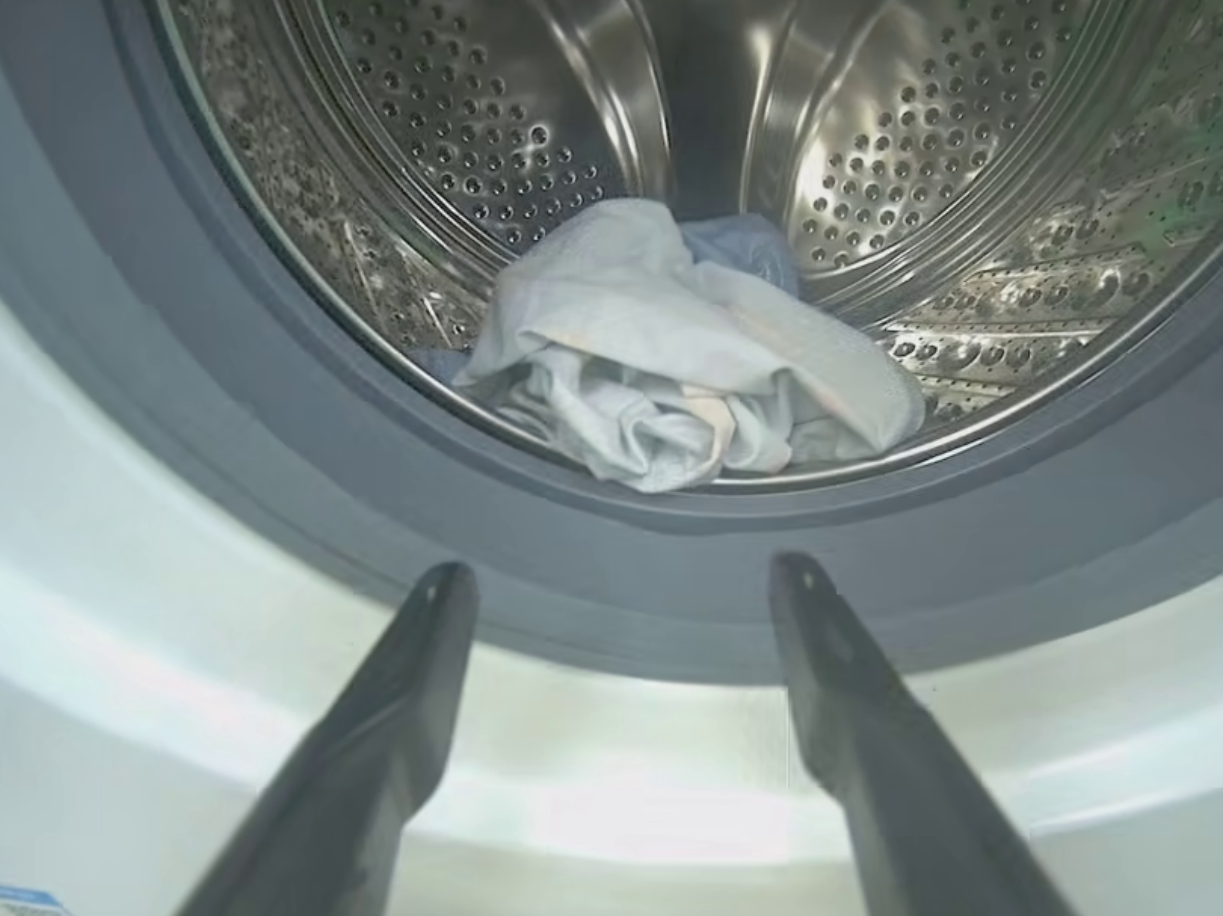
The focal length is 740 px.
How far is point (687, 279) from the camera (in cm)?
28.1
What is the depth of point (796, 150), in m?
0.431
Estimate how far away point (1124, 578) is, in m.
0.186
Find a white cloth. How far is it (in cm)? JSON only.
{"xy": [674, 373], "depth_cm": 25.3}
